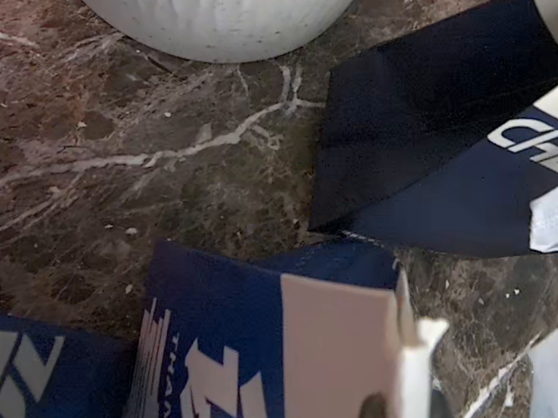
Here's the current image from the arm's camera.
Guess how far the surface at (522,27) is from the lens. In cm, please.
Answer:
20.3 cm
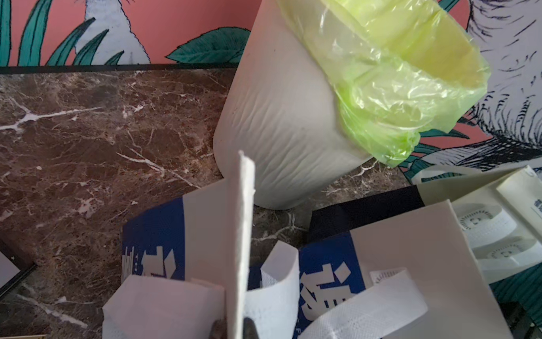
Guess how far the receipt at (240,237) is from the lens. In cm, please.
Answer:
7.4 cm
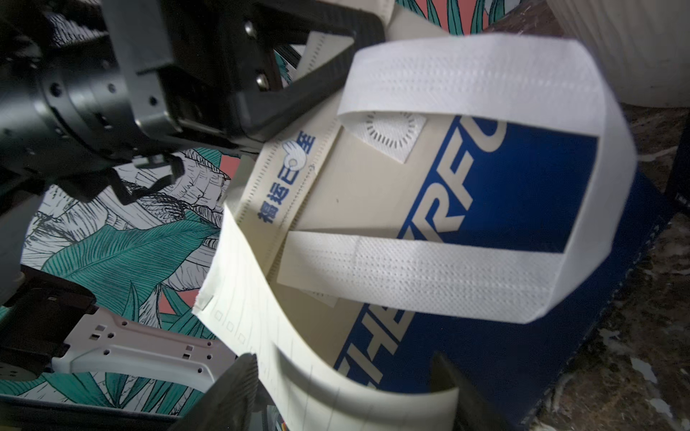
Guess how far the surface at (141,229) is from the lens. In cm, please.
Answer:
56.8 cm
